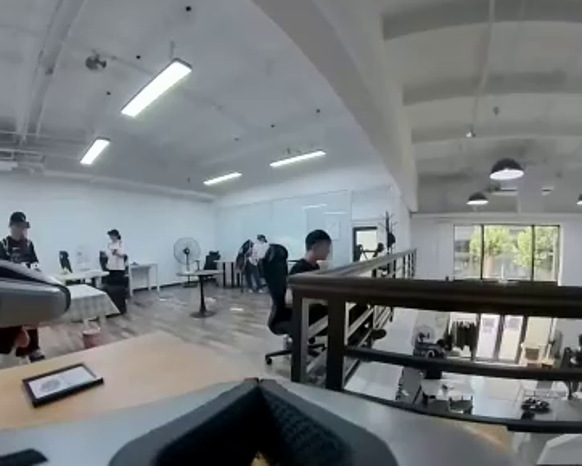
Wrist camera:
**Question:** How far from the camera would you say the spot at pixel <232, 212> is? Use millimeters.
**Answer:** Maybe 6417 mm.

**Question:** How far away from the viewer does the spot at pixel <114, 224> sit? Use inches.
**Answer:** Approximately 208.2 in.

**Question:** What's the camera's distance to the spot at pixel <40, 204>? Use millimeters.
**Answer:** It's about 3831 mm away.

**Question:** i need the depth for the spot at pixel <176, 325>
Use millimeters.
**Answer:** Estimated at 3282 mm.

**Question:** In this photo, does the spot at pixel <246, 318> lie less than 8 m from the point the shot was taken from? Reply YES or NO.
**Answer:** YES

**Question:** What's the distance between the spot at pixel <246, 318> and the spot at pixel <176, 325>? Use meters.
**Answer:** About 1.145 m.

